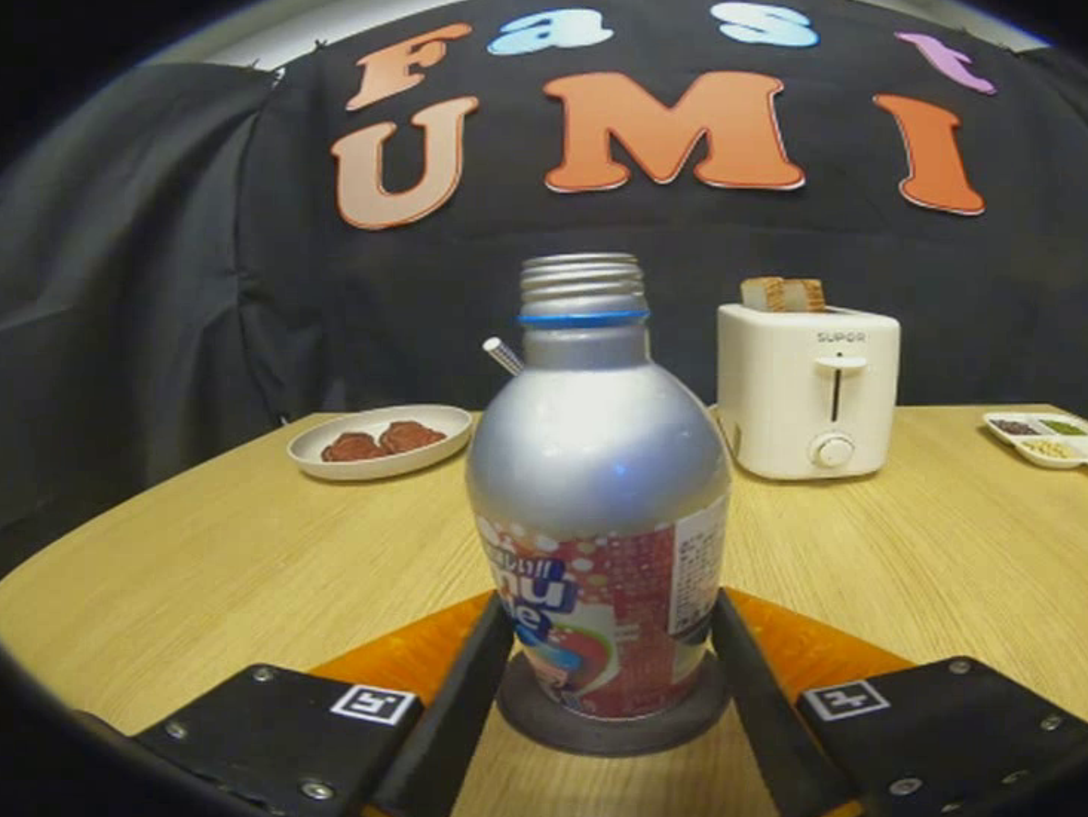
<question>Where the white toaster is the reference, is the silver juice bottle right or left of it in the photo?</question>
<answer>left</answer>
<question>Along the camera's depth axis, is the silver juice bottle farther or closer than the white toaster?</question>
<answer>closer</answer>
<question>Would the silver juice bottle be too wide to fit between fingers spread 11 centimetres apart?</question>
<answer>No</answer>
